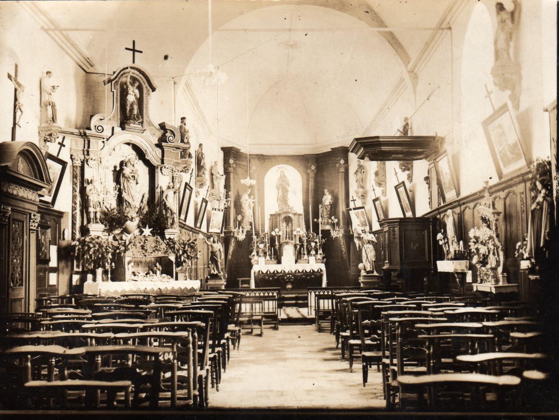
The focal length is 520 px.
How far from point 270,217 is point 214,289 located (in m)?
7.05

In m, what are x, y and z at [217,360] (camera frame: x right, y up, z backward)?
(-0.76, -1.85, -6.39)

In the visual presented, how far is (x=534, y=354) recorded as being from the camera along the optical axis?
3.49 m

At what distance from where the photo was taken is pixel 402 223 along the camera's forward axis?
41.5ft

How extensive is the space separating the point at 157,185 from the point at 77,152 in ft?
7.11

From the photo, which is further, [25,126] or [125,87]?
[125,87]

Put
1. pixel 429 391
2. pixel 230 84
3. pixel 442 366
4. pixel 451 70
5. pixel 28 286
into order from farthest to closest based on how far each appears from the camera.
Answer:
1. pixel 230 84
2. pixel 451 70
3. pixel 28 286
4. pixel 442 366
5. pixel 429 391

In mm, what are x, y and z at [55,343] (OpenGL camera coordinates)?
(-2140, -1276, -4963)

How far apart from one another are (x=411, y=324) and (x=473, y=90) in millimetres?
6685

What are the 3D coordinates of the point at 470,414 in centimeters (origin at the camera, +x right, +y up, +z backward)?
(115, -122, -312)

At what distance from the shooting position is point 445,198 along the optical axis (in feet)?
39.0

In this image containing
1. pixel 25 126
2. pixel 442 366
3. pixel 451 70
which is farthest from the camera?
pixel 451 70

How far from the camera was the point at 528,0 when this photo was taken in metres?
7.90

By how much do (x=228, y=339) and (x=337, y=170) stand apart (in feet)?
48.8

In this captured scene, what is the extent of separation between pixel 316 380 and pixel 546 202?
3789mm

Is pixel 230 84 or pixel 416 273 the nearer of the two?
pixel 416 273

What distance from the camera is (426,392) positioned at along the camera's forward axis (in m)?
4.44

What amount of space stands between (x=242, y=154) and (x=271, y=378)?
1615cm

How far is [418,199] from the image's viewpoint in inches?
567

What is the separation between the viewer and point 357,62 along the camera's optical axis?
1682 cm

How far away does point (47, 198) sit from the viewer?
418 inches

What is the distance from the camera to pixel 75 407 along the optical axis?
457 cm

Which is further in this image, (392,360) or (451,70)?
(451,70)
